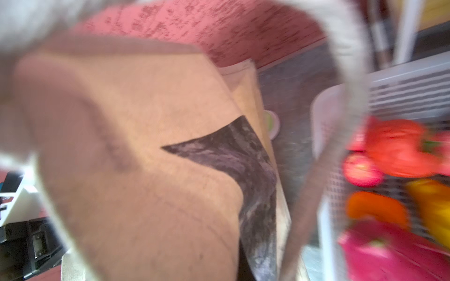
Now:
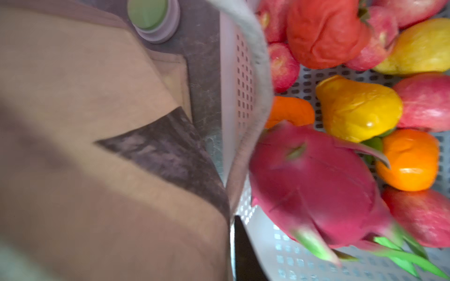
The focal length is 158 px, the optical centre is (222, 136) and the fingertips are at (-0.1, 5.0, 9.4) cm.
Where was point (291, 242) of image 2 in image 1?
out of view
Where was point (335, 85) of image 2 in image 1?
[430, 189]
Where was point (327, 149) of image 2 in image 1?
[409, 246]
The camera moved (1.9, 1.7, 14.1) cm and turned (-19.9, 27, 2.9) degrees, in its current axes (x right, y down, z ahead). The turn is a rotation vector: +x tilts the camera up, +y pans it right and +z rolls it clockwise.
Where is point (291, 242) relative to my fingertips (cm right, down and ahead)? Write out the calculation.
In image 1: out of view, so can't triangulate
Estimated depth ≈ 19.0 cm
Right of the camera ≈ 8.3 cm
Down from the camera ≈ 12.0 cm
From the fingertips = (right, down, depth) − fingertips = (8.3, 12.0, 19.0) − (-0.1, 5.0, 9.4) = (8.4, 7.0, 9.6) cm
Would closing now pinch that exact spot? no
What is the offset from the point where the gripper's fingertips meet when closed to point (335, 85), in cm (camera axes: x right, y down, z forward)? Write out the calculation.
In image 1: (430, 189)
Lens distortion: small
With the camera's turn undone = (430, 189) rotated by (19.9, -27, -2.9) degrees = (296, 119)
Shift in x = 296 − 335 = -39 px
Pixels from centre = 296 − 222 = 74 px
Depth = (focal length × move right − pixels from centre × move ahead) ÷ shift = (158 × 1.9 − 74 × 14.1) ÷ (-39) = (300.2 − 1043.4) ÷ (-39) = -743.2 ÷ (-39) = 19.1 cm
Right of the camera ≈ 13.8 cm
Down from the camera ≈ -5.8 cm
From the fingertips = (right, down, depth) − fingertips = (13.8, -5.8, 19.1) − (-0.1, 5.0, 9.4) = (13.9, -10.8, 9.7) cm
Would closing now pinch that exact spot? no
